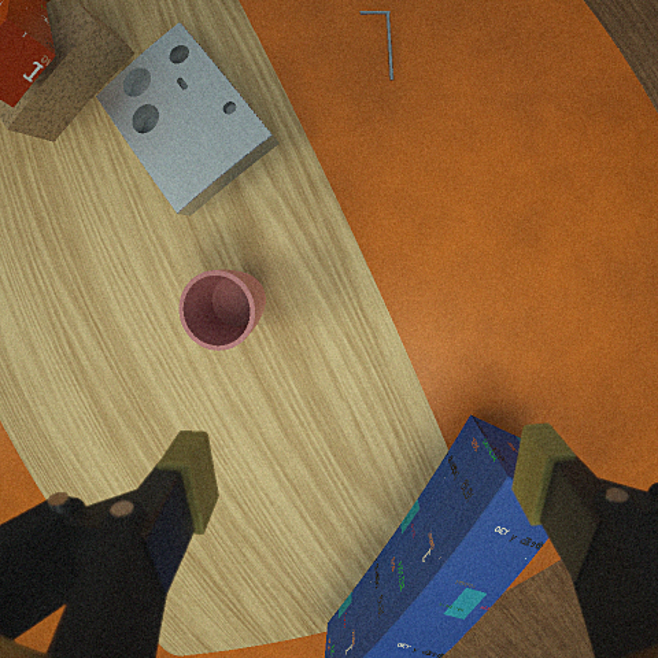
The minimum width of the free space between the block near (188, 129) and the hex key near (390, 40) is 85 mm.
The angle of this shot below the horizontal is 78°.
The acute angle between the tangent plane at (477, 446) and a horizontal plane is 90°.
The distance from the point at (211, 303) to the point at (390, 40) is 217 mm.
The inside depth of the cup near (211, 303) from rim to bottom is 43 mm.
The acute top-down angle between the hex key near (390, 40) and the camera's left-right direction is 88°.
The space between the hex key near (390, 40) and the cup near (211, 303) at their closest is 160 mm.
